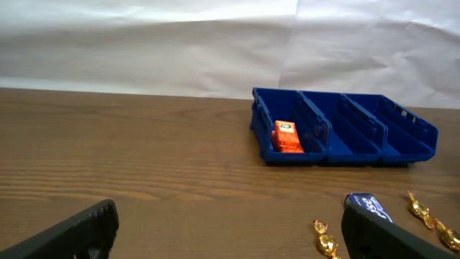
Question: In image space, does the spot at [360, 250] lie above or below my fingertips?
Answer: below

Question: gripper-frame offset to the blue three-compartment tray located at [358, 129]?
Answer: 23.1 centimetres right / 12.1 centimetres down / 33.9 centimetres forward

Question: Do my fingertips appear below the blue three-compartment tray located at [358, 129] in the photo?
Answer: yes

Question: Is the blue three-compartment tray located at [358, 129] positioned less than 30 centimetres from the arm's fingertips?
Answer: no

